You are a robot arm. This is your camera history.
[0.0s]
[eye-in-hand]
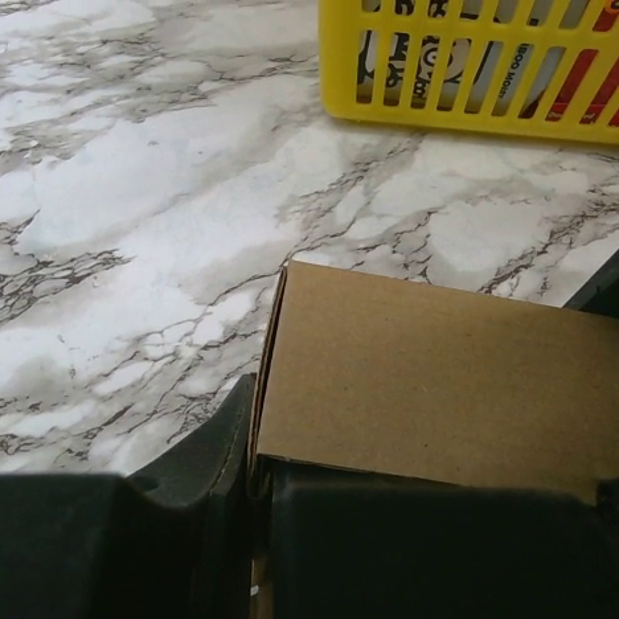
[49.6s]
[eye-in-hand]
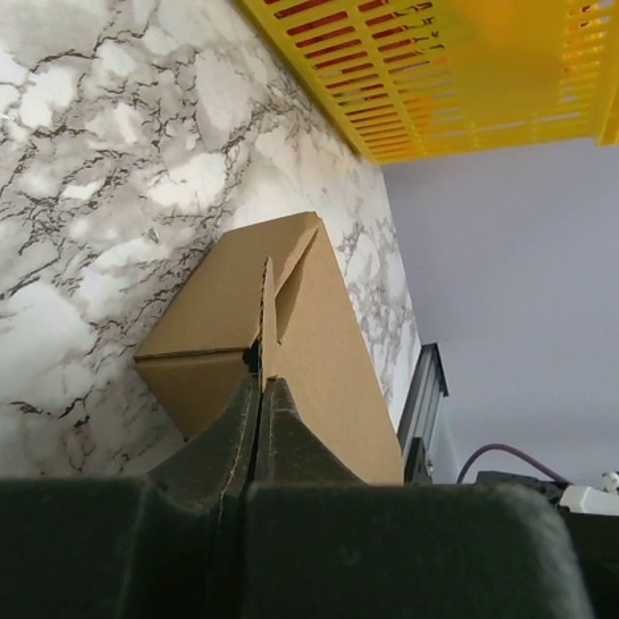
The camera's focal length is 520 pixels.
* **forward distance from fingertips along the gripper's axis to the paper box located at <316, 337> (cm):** 4.7
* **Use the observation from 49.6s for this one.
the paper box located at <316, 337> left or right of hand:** right
